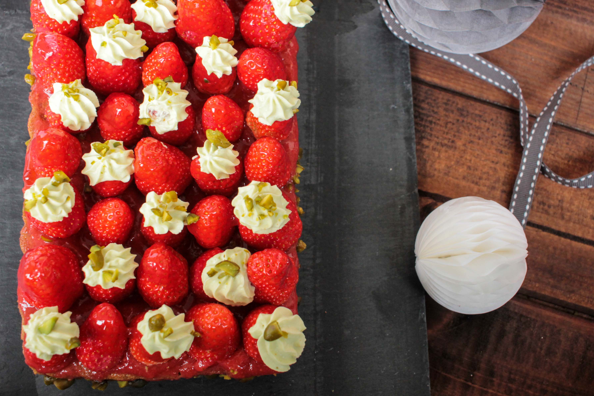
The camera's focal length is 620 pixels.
What's the paper decoration ball at (x=470, y=255)'s width?
Answer:
approx. 0.079 m
What's the red strawberry at (x=102, y=338)'s width?
Answer:
approx. 0.027 m
What's the white cream swirl at (x=281, y=344)'s width?
Answer:
approx. 0.031 m
What's the whole strawberry at (x=50, y=277)'s width?
Answer:
approx. 0.037 m
How long is the red strawberry at (x=102, y=338) in reality?
Answer:
approx. 0.038 m
Where along the depth axis is the red strawberry at (x=102, y=338), counting from the camera?
Answer:
approx. 0.348 m
Please tell me the depth of the whole strawberry at (x=50, y=277) as seen from the camera.
Answer:
approx. 0.344 m
